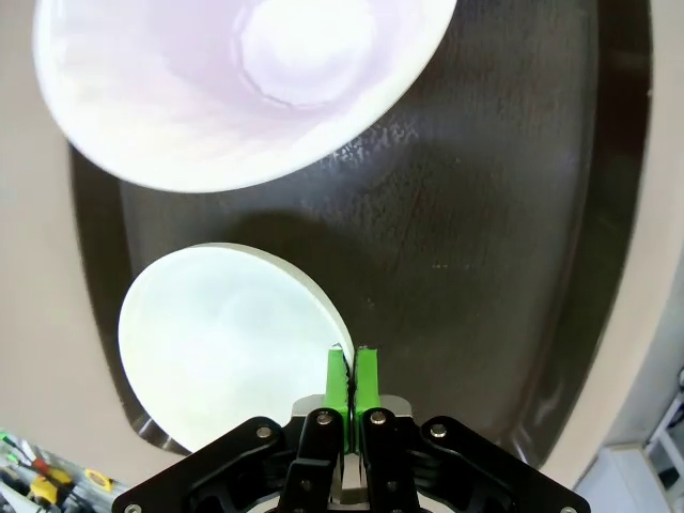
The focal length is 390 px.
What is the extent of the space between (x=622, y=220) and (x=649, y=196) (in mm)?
41

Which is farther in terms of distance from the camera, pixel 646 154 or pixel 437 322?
pixel 437 322

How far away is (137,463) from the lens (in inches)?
11.65

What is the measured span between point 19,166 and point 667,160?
0.409 m

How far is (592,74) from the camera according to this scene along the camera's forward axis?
0.149 metres

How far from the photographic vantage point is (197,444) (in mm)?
176

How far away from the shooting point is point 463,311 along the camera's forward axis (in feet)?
0.663

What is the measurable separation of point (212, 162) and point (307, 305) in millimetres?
95

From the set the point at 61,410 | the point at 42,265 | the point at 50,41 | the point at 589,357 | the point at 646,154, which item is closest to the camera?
the point at 50,41

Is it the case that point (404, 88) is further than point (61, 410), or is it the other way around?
point (61, 410)

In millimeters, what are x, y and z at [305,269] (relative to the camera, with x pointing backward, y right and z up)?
(-201, -22, -3)

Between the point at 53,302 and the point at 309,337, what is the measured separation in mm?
214

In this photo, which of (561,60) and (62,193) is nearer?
(561,60)

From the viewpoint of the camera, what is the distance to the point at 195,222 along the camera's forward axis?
0.642ft

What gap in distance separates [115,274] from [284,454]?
0.169m

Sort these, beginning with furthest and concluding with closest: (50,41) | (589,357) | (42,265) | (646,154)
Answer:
(42,265) → (589,357) → (646,154) → (50,41)

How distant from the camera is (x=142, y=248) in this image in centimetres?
20.4

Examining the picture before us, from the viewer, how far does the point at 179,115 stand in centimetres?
9.5

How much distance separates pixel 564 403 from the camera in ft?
0.646

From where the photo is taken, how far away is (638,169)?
141 mm

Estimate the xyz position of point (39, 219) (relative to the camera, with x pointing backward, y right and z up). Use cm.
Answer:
(-20.7, -21.3, 3.1)

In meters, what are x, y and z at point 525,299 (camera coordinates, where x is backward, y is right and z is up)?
(-0.196, 0.097, -0.019)

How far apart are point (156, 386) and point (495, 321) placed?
18.2cm
